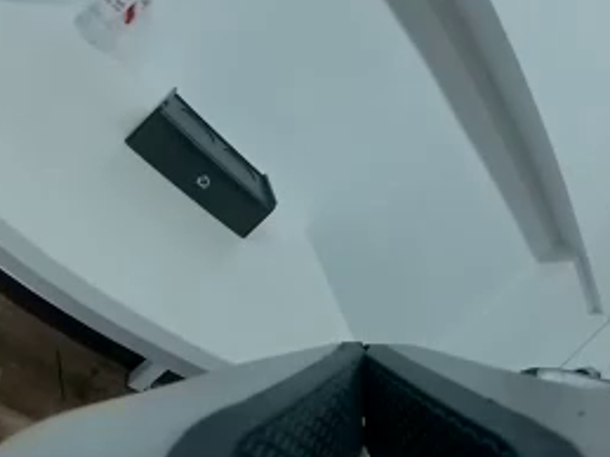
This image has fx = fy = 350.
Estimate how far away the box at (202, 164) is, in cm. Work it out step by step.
Real size ≈ 23.4 cm
Endpoints: (147, 116), (264, 219)
Apparent size = √((264 − 147)² + (219 − 116)²) = 156 px
Distance = focal length × real size / apparent size = 350 × 23.4 / 156 = 52.5 cm
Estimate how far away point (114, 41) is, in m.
0.61
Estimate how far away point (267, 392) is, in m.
0.08
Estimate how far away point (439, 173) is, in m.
1.07
